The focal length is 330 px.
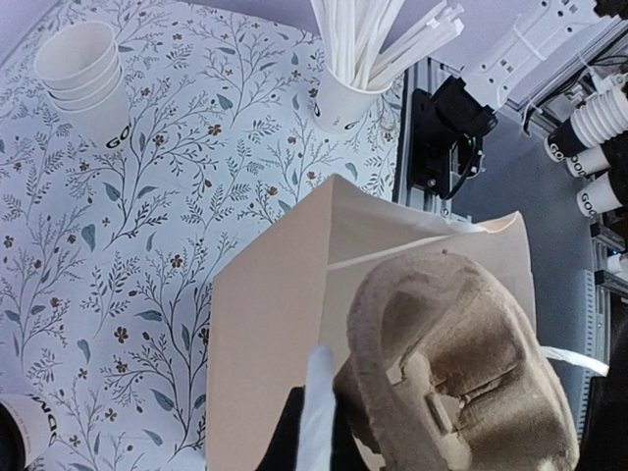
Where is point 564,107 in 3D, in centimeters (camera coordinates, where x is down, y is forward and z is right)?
(-31.5, 64.6, 64.8)

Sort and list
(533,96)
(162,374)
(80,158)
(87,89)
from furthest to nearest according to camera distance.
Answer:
(533,96), (80,158), (162,374), (87,89)

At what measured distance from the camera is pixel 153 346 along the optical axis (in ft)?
1.044

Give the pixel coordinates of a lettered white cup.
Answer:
(25,427)

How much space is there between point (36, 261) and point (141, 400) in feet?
0.680

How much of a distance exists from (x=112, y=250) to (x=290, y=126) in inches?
11.13

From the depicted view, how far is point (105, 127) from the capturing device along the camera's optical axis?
1.033 feet

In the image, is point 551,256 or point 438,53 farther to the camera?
point 438,53

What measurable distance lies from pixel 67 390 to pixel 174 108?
38.1 cm

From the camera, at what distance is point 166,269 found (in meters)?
0.348

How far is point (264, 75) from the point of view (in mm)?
465

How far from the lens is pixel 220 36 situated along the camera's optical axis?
1.552ft

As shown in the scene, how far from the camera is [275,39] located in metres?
0.497

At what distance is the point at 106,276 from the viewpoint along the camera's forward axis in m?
0.327

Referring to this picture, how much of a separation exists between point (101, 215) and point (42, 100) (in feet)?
0.777

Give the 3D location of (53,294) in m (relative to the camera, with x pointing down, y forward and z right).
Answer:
(0.074, 0.303, -0.297)

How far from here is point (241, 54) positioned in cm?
46.9

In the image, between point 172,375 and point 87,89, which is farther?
point 172,375
